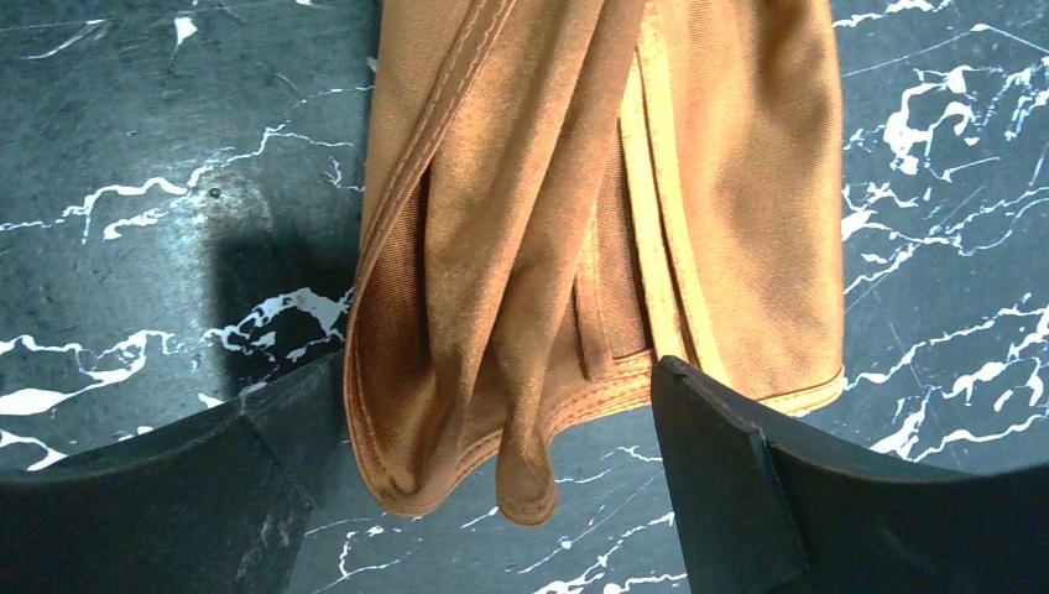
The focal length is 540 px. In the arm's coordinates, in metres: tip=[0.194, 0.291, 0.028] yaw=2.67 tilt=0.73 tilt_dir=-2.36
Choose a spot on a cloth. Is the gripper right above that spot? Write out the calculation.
Cloth: at (621, 254)
Spot straight below the gripper: (497, 365)
Offset right in the image ≈ 0.043 m
Offset up in the image ≈ 0.029 m
Image right, in the arm's axes = (cos(yaw), sin(yaw)) = (cos(2.67), sin(2.67)) = (-0.891, 0.454)
Image up, in the arm's axes = (-sin(yaw), cos(yaw)) = (-0.454, -0.891)
Move = offset right × image right + offset up × image up = 0.043 × (-0.891, 0.454) + 0.029 × (-0.454, -0.891) = (-0.051, -0.006) m
Target = tip + move = (0.194, 0.291) + (-0.051, -0.006) = (0.143, 0.285) m
Length of the move = √((-0.051)² + (-0.006)²) = 0.051 m
Lined up (within 0.02 m)? 0.051 ≥ 0.02, so no
